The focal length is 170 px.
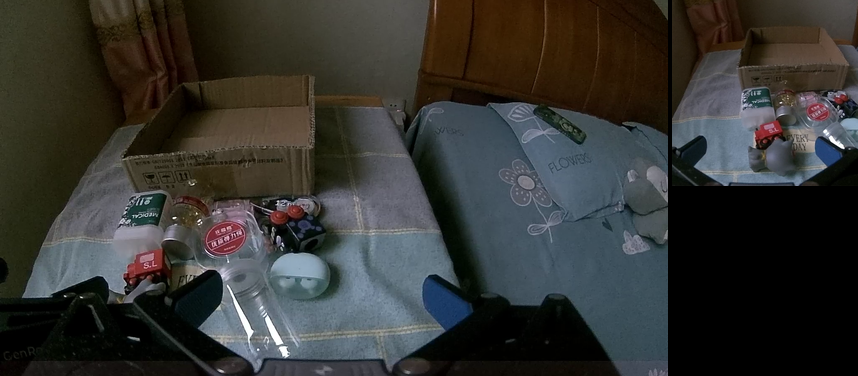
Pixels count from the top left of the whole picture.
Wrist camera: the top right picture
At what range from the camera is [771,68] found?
346 mm

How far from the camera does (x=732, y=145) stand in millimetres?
300

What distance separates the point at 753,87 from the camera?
380mm

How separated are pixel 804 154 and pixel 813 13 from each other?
0.92 m

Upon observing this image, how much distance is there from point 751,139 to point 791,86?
152mm

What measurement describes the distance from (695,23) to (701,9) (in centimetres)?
9.0

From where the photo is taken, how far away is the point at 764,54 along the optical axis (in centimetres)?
50.9

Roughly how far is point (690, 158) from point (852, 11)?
113.7 centimetres

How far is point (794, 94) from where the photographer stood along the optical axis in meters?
0.34

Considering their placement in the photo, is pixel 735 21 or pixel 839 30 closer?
pixel 735 21

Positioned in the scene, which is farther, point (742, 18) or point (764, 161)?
point (742, 18)

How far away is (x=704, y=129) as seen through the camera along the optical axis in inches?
12.87

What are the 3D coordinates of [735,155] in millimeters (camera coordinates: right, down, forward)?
(-54, 113, 284)

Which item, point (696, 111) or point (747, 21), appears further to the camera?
point (747, 21)

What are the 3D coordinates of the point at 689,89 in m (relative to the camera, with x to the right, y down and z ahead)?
(-0.214, -0.012, 0.438)

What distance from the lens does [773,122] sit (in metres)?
0.30

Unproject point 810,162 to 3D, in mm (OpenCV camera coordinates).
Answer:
(80, 121, 266)

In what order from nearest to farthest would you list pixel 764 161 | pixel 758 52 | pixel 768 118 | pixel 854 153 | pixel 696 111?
pixel 854 153, pixel 764 161, pixel 768 118, pixel 696 111, pixel 758 52

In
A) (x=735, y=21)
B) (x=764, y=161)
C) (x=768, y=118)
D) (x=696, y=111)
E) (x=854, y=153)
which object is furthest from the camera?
(x=735, y=21)

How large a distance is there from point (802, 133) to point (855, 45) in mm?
813

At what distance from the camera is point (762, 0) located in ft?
2.94

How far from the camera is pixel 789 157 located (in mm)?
240

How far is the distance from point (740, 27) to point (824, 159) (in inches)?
33.45
